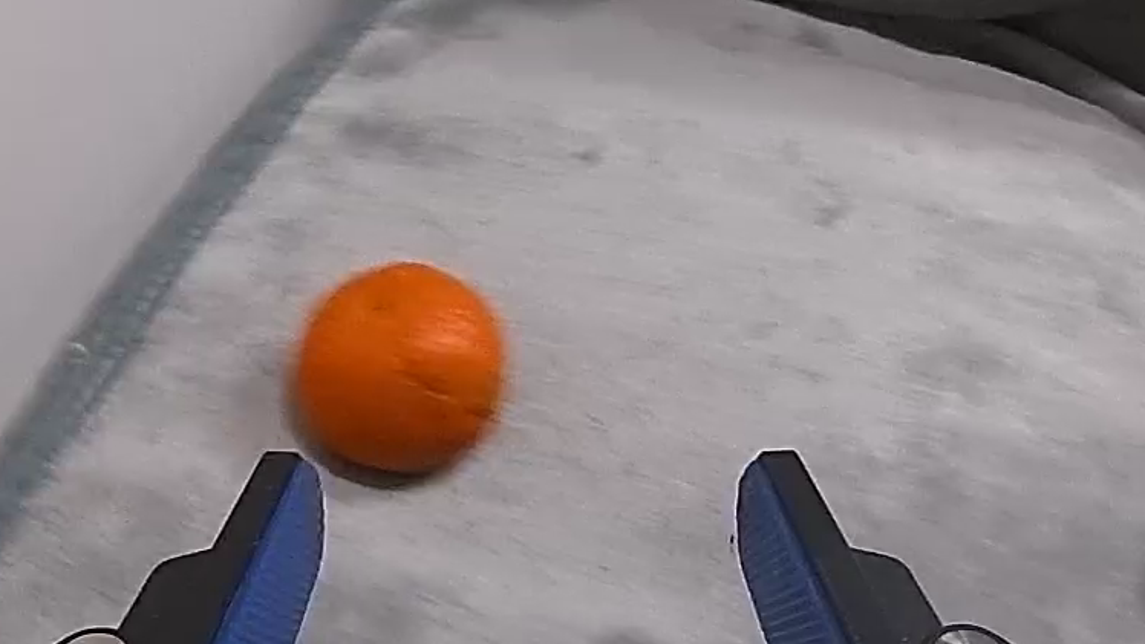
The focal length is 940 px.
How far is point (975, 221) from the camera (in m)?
0.255
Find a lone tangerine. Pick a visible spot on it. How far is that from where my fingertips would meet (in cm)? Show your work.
Where the fingertips would meet: pixel (530, 474), depth ≈ 13.1 cm
Lone tangerine: pixel (403, 366), depth ≈ 16.3 cm
Ahead = object depth - fingertip depth = 16.3 - 13.1 = 3.2 cm
Right of the fingertips ≈ -2.2 cm
Down from the fingertips ≈ -1.1 cm
Distance = √(ahead² + right² + down²) = √(3.2² + (-2.2)² + (-1.1)²) = 4.0 cm
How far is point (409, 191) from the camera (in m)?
0.234
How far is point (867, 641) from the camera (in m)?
0.078
